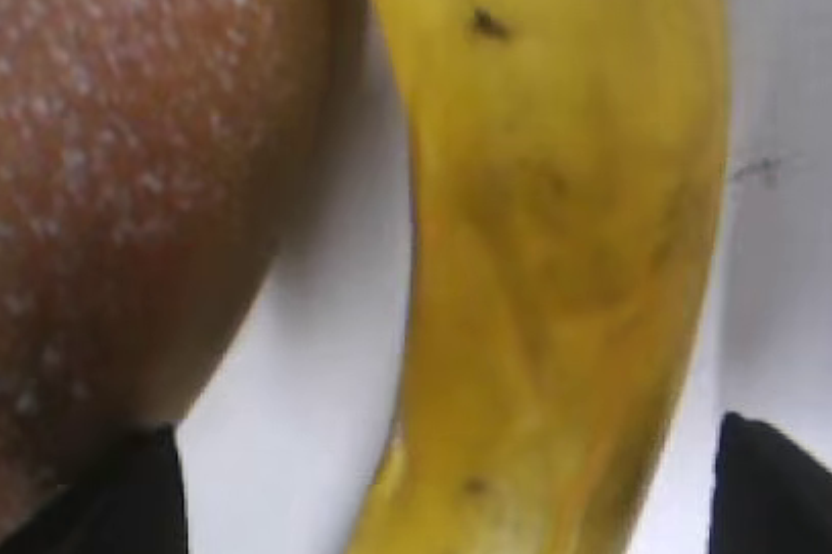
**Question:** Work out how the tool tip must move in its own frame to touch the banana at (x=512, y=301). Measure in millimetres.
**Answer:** 7mm to the right, 27mm up, 2mm back

